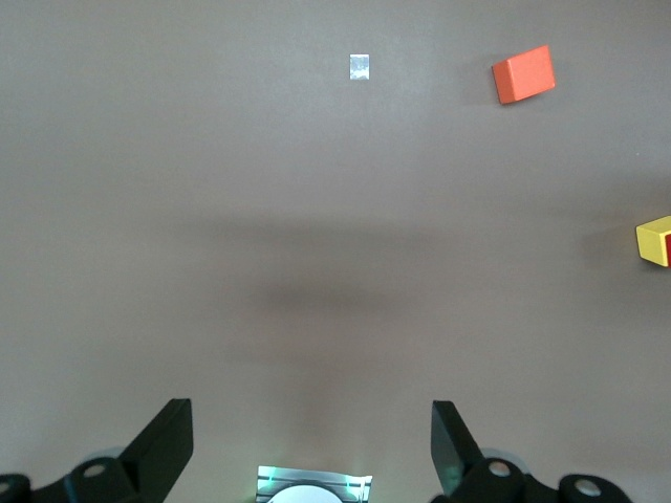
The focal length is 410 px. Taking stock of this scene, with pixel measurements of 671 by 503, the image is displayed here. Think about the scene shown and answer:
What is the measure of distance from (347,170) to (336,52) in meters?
0.148

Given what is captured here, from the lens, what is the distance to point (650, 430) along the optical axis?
0.665 m

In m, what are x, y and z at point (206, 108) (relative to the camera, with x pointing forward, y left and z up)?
(0.532, 0.174, 0.194)

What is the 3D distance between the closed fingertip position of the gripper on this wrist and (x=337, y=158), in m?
0.431

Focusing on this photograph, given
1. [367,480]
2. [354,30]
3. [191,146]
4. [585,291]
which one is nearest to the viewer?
[354,30]

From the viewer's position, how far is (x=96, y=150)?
1.790 ft

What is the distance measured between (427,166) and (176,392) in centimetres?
51.9

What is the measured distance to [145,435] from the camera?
0.400 feet

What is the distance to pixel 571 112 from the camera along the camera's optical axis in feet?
1.748

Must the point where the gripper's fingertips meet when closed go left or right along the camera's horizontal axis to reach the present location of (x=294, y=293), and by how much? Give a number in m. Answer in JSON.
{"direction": "left", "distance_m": 0.056}

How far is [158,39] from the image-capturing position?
1.670ft

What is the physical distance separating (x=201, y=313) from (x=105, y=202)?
0.207m

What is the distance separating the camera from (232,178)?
55.6cm

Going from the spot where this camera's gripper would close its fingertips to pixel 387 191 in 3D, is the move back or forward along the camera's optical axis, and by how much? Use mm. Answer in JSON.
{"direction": "forward", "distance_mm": 396}

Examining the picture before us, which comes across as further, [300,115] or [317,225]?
[317,225]

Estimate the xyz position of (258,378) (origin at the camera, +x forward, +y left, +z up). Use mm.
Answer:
(639, 127, -193)

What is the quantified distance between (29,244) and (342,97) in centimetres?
49.1

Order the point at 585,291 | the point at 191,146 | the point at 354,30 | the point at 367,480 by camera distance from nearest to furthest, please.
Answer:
the point at 354,30 < the point at 191,146 < the point at 585,291 < the point at 367,480

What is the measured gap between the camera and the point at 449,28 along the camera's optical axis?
506 millimetres

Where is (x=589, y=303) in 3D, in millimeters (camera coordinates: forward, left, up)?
(605, -377, -71)

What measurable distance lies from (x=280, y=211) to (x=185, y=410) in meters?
0.440

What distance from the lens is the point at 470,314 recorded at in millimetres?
610

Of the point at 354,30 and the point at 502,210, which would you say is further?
the point at 502,210

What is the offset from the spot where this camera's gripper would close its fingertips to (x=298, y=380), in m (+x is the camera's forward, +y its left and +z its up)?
(0.476, 0.054, -0.135)

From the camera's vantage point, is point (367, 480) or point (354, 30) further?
point (367, 480)

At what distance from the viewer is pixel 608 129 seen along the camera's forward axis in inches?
21.19

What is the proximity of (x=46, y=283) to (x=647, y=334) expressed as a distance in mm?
911
